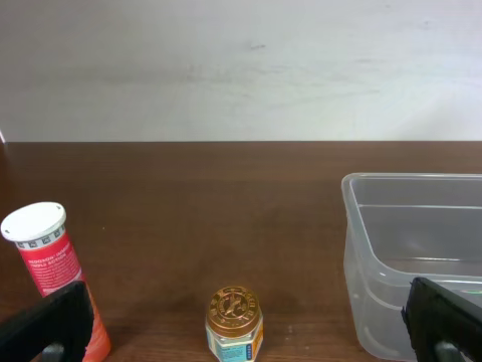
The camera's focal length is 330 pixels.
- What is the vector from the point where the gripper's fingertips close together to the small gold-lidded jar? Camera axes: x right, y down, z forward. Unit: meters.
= (-0.012, 0.062, 0.142)
